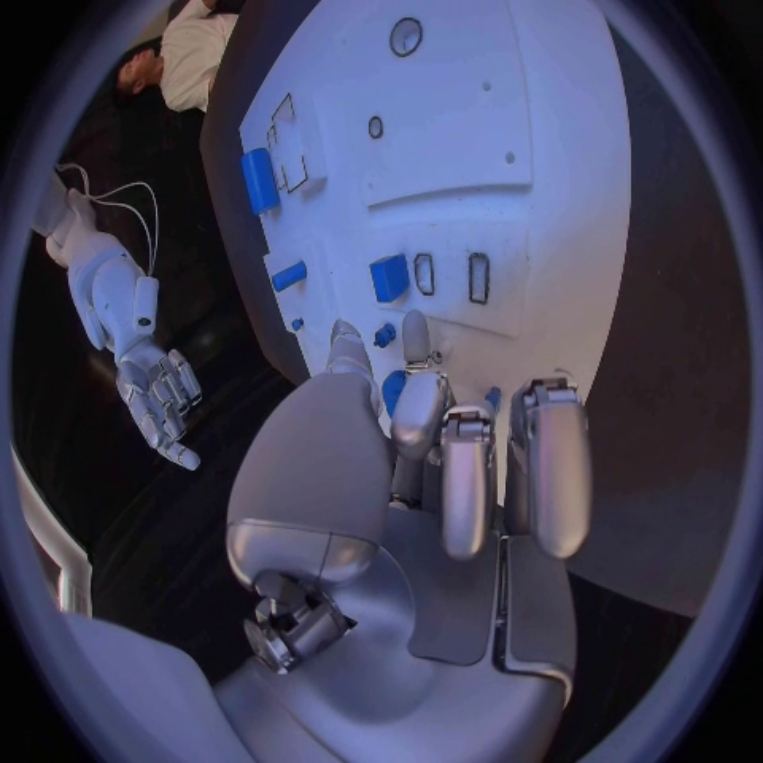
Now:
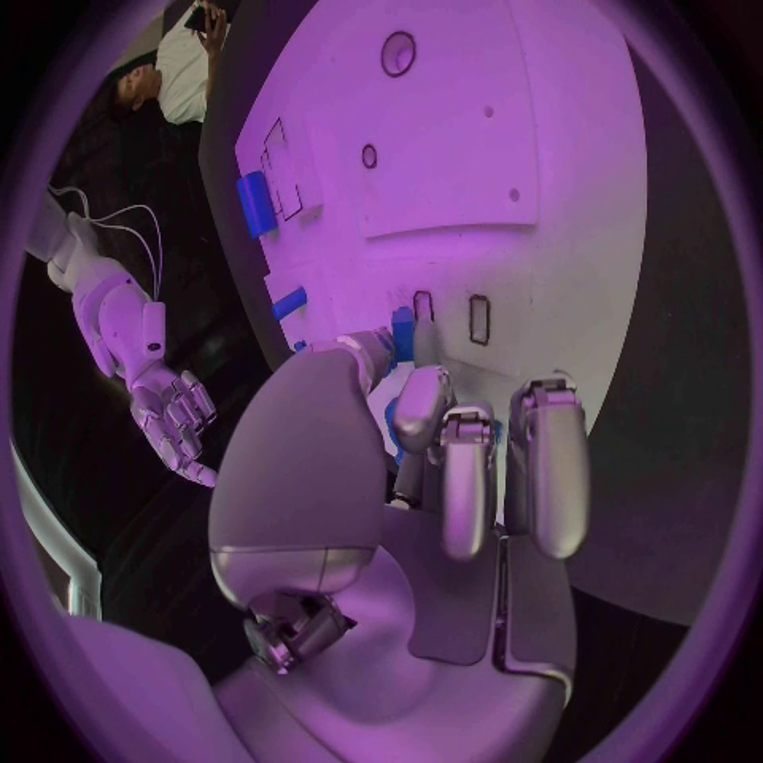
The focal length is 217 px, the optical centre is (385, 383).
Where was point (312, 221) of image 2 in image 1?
[315, 195]
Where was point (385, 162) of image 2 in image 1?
[391, 132]
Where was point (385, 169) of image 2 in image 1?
[391, 138]
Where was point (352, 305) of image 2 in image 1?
[352, 276]
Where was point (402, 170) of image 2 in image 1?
[407, 139]
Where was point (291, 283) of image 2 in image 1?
[291, 258]
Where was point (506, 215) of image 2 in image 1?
[503, 176]
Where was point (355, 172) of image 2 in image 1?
[361, 142]
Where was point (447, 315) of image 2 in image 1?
[447, 276]
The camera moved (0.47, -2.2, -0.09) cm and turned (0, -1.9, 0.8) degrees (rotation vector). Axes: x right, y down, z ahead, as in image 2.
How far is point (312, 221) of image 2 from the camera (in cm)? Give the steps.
In image 1: (315, 195)
Lens distortion: too large to triangulate
Depth: about 17.0 cm
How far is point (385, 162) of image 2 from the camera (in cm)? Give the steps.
In image 1: (391, 132)
Lens distortion: too large to triangulate
Depth: about 10.0 cm
